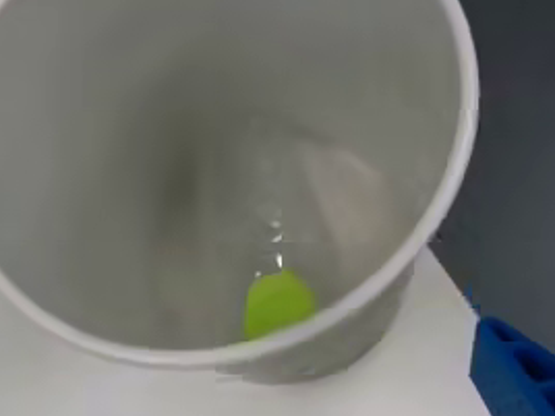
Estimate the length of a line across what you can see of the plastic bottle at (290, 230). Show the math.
True span ≈ 4.5 cm
Endpoints: (253, 229), (326, 231)
Span in the image = √((326 - 253)² + (231 - 229)²) = 73 px
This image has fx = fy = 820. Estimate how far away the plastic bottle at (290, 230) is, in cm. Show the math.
Depth = focal length · true span / span in the image = 820 · 4.5 / 73 = 50.5 cm
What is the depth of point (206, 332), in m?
0.484
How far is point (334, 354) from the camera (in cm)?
36.9
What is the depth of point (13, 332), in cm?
53.6
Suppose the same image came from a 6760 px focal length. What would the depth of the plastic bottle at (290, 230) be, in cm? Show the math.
Depth = focal length · true span / span in the image = 6760 · 4.5 / 73 = 416.7 cm
